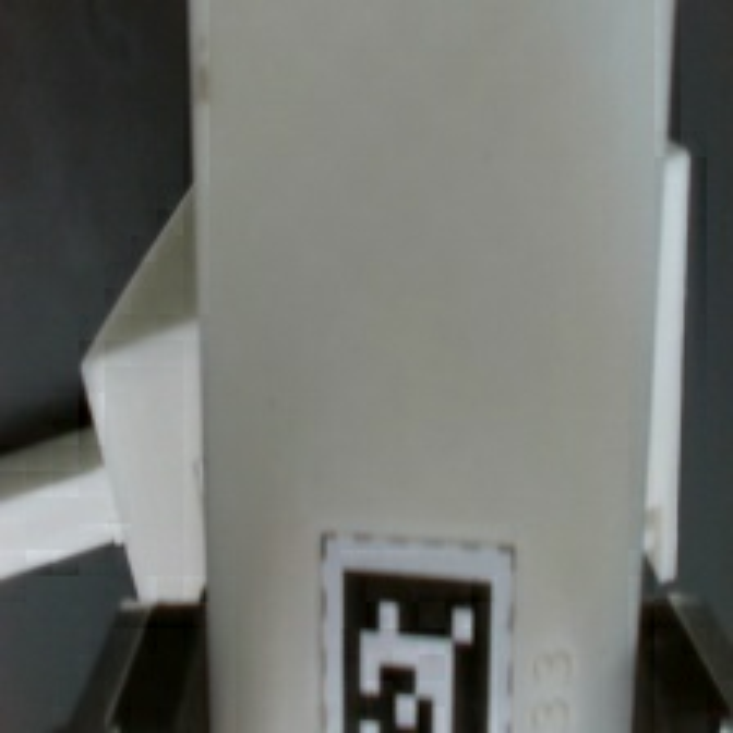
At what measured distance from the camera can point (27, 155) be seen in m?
0.220

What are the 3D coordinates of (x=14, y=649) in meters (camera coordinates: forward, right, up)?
(0.268, -0.186, -0.085)

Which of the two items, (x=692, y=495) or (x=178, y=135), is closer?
(x=178, y=135)

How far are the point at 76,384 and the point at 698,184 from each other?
296 millimetres

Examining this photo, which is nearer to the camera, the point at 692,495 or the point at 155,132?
the point at 155,132

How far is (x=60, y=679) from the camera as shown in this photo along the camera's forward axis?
27.4 cm

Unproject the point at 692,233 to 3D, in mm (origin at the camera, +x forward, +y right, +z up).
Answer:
(248, 153, 34)

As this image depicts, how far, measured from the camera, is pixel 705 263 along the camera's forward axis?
0.252m

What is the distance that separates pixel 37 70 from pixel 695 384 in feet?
1.038

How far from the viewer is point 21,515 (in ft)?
0.770

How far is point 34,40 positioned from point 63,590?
15.0 cm

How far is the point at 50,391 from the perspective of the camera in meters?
0.242

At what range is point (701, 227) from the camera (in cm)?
24.8

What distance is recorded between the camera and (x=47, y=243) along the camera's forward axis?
228 mm

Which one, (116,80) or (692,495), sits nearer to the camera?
(116,80)

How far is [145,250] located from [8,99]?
0.063 metres

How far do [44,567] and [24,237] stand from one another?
95mm

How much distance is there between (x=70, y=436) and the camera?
24.6 centimetres

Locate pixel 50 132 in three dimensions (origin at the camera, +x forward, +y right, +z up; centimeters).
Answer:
(21.9, -13.5, 5.4)

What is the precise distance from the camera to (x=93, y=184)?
224mm

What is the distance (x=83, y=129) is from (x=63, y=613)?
141 mm
